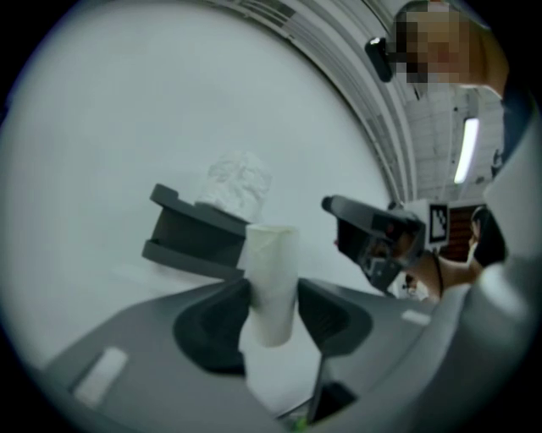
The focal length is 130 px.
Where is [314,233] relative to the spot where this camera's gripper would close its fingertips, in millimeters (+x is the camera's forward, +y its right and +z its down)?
(275, 123, 4)

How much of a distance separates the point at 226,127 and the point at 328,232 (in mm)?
438

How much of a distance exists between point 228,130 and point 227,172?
0.576 feet

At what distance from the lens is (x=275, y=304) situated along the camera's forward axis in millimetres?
83

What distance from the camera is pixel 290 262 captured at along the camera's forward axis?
0.083 meters

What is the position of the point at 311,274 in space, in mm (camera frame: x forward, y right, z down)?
(363, 119, 181)

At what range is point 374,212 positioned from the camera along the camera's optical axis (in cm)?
11.9

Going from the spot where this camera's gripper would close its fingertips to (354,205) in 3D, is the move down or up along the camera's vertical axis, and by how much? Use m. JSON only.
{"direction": "up", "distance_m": 0.066}

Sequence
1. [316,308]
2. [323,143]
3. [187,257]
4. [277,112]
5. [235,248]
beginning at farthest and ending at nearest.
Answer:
[323,143] > [277,112] > [235,248] > [187,257] > [316,308]

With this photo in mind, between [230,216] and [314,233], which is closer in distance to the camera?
[230,216]

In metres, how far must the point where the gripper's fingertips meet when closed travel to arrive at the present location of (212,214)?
0.105

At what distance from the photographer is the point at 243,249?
260 mm

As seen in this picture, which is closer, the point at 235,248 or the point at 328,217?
the point at 235,248

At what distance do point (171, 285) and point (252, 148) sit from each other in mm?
341

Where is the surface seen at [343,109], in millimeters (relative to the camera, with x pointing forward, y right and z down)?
(745, 550, -826)

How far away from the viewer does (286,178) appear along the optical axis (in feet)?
1.123

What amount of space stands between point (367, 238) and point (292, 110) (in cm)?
49.3

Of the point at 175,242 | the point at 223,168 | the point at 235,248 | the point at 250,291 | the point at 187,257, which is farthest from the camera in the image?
the point at 235,248

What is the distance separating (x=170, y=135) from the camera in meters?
0.190

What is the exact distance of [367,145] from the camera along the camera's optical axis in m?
0.934

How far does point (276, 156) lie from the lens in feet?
1.085

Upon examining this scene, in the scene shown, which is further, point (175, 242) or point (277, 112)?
point (277, 112)

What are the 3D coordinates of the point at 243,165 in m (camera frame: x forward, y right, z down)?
(0.172, -0.041, -0.072)

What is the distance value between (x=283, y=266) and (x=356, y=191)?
27.94 inches

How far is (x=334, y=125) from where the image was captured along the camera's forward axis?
576 mm

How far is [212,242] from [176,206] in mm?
118

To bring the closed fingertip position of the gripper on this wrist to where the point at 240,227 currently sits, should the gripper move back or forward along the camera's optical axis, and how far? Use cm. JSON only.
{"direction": "forward", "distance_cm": 5.6}
